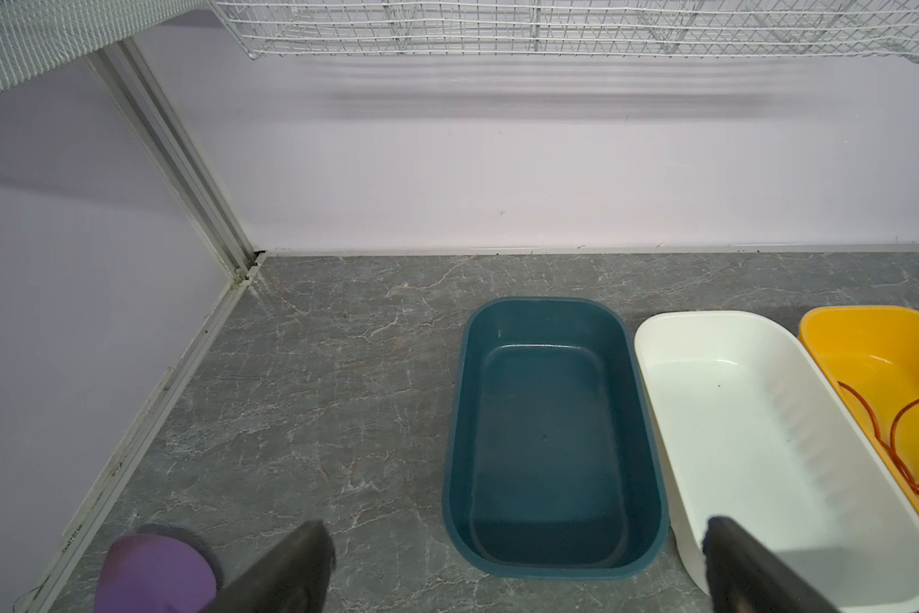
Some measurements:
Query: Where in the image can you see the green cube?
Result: no green cube in view
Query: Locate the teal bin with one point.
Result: 547,571
